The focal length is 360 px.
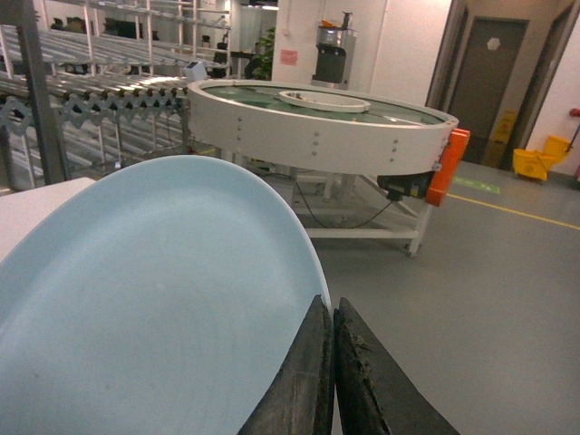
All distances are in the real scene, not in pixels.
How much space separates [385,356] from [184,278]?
0.341 feet

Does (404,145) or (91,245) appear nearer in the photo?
(91,245)

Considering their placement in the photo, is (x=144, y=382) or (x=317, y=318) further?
(x=144, y=382)

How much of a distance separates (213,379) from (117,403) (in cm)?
4.1

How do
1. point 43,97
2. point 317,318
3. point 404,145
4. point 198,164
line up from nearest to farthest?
point 317,318
point 198,164
point 43,97
point 404,145

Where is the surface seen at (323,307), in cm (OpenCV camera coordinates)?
(0.7, 2.0, 9.1)

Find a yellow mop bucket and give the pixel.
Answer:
[542, 154]

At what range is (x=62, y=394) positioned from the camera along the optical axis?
5.70 inches

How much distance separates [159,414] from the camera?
0.128 m

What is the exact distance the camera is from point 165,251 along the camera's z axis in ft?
0.535

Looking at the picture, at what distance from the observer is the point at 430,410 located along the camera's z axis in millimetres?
64

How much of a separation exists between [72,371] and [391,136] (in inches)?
67.84

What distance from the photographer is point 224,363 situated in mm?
130

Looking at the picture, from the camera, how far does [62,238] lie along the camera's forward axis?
174mm

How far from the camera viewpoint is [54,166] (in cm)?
118.3

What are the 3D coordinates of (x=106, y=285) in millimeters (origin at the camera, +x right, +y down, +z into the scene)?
(-86, 27, 166)

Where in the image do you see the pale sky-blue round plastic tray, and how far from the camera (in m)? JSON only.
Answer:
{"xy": [155, 299], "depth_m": 0.156}

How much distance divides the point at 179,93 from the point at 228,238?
262.2 centimetres

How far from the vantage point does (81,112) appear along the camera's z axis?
1906 millimetres
